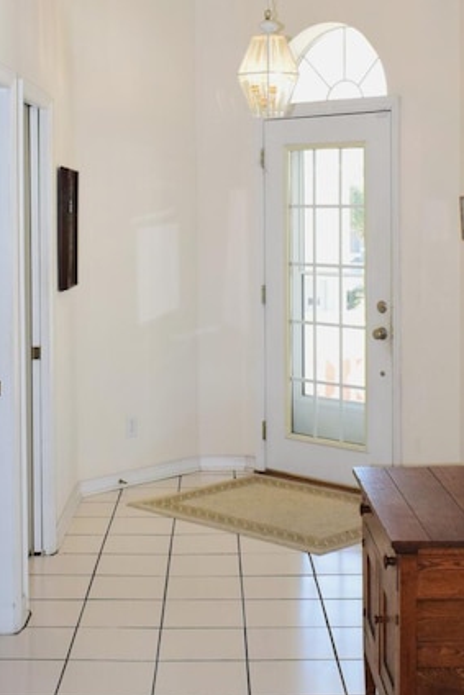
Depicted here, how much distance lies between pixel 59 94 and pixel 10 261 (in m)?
1.48

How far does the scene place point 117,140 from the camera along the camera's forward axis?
6.12 meters

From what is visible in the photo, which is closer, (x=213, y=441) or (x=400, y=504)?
(x=400, y=504)

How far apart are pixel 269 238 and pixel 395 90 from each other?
1164 mm

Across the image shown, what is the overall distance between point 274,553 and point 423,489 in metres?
1.99

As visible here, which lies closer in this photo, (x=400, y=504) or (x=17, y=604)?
(x=400, y=504)

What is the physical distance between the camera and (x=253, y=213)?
6.51 meters

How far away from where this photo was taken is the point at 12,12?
13.0ft

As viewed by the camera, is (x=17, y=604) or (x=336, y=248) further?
(x=336, y=248)

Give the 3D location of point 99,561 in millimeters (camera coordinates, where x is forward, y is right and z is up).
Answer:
(5036, -567, -905)

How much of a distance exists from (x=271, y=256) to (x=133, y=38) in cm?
143

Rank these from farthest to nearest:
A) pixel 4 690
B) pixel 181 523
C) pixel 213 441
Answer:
1. pixel 213 441
2. pixel 181 523
3. pixel 4 690

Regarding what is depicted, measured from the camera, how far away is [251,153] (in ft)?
21.2

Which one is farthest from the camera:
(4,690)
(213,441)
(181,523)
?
(213,441)

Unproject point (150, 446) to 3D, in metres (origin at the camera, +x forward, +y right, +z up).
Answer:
(6.42, -0.45, -0.54)

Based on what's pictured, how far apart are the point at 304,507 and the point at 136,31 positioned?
267cm

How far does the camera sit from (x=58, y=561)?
16.5ft

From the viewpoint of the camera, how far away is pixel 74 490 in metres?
5.83

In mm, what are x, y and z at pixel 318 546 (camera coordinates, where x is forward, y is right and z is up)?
(5250, 386, -877)

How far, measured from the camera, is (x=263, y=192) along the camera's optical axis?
6466 millimetres

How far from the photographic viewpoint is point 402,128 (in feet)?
18.9

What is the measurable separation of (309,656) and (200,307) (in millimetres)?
2907

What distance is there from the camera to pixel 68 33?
553cm
